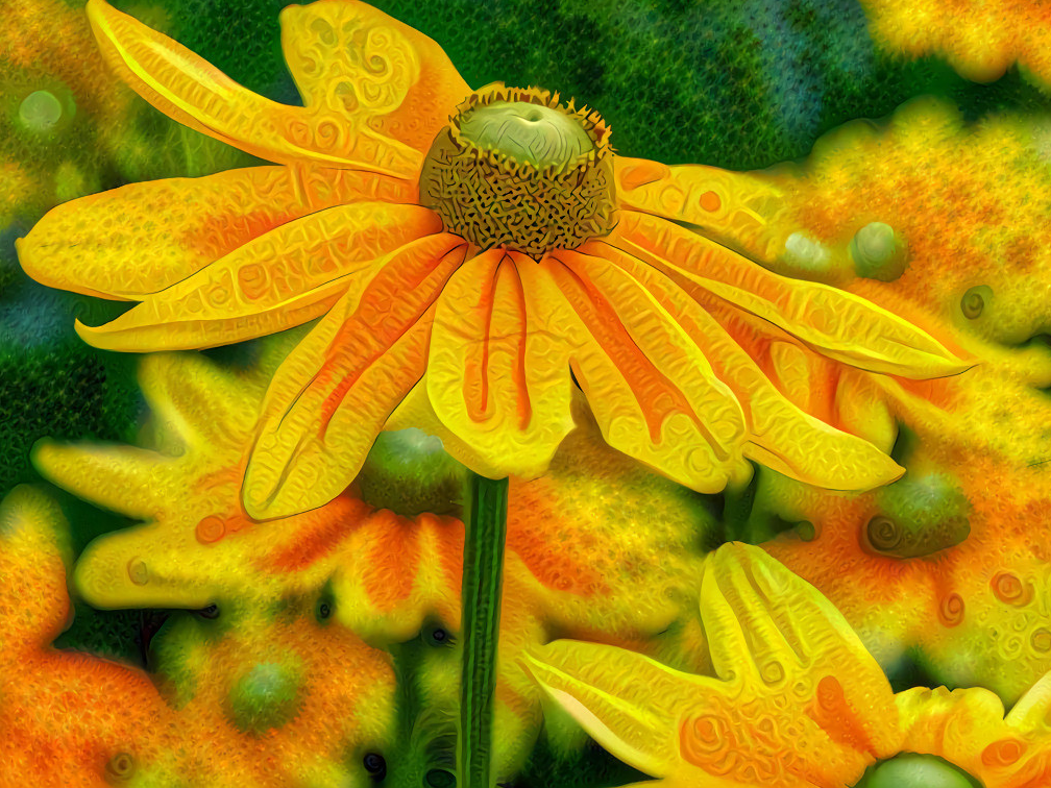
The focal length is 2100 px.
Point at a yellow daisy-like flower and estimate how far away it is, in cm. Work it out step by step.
Location: (459, 269)
Endpoints: (60, 206), (962, 367)
Span in pixels = √((962 − 60)² + (367 − 206)²) = 916 px
Physical span ≈ 9.6 cm
Distance from the camera = focal length × physical span / span in pixels = 2100 × 9.6 / 916 = 22.0 cm
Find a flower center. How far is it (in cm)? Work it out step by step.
Location: (521, 172)
Endpoints: (425, 159), (612, 185)
Span in pixels = √((612 − 425)² + (185 − 159)²) = 189 px
Physical span ≈ 2.0 cm
Distance from the camera = focal length × physical span / span in pixels = 2100 × 2.0 / 189 = 22.2 cm
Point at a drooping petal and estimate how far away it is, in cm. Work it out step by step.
Location: (181, 225)
Endpoints: (22, 262), (411, 183)
Span in pixels = √((411 − 22)² + (262 − 183)²) = 397 px
Physical span ≈ 4.2 cm
Distance from the camera = focal length × physical span / span in pixels = 2100 × 4.2 / 397 = 22.2 cm
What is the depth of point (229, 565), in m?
0.255
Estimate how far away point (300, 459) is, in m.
0.205
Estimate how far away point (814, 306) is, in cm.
22.9
